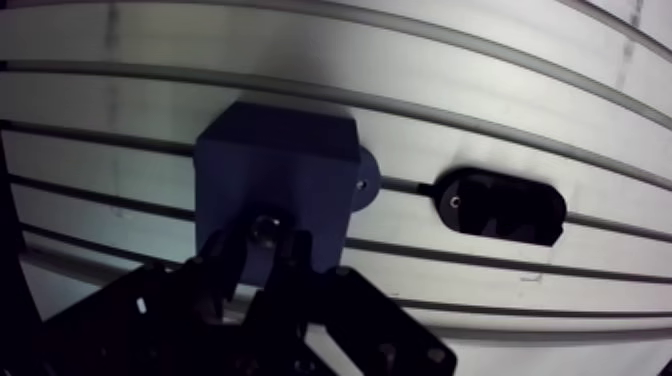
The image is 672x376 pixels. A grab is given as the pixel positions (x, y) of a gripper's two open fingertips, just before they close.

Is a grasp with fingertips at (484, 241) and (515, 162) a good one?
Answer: Yes

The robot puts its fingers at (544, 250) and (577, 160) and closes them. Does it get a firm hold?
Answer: No

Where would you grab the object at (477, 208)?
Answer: [[505, 245], [509, 160]]

